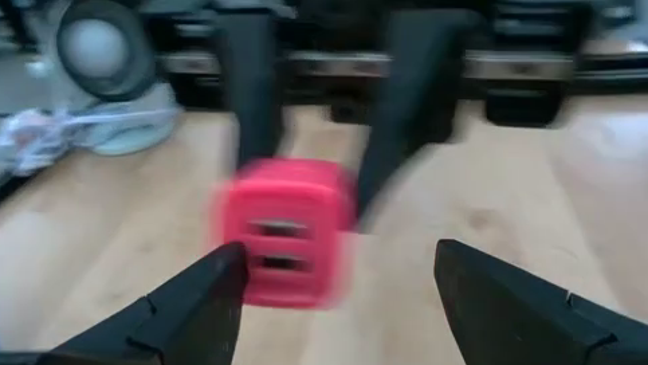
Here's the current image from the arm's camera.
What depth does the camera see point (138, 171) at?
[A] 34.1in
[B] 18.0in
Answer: [B]
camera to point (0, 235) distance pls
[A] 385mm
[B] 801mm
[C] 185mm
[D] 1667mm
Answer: [A]
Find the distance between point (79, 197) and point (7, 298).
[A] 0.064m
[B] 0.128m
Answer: [B]
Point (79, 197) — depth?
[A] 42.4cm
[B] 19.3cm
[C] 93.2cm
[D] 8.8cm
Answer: [A]
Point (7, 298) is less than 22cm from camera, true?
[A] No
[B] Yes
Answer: [A]
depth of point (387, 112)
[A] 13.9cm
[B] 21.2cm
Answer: [A]
